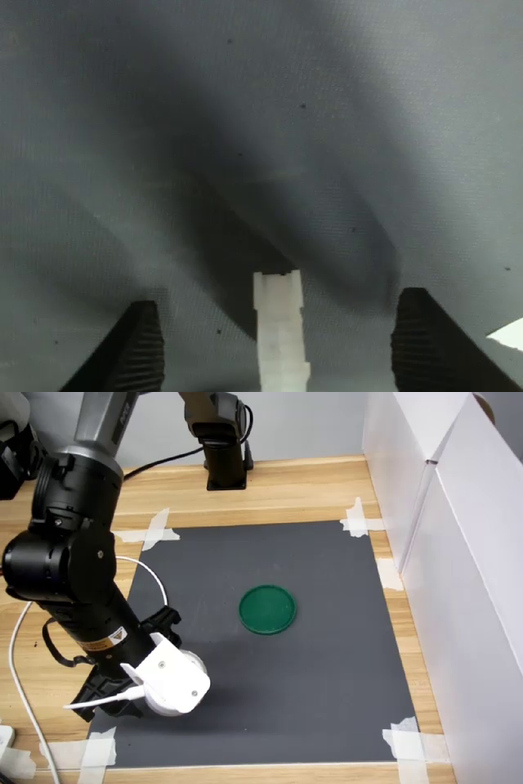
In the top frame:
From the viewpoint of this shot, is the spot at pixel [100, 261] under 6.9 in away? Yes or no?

yes

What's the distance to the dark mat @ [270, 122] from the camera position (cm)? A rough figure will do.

about 10 cm

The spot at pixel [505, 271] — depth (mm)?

about 121 mm

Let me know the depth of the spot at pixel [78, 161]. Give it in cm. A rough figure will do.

about 11 cm

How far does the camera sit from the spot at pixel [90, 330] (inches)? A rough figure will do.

about 5 in

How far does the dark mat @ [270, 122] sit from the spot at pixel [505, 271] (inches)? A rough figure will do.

about 3 in

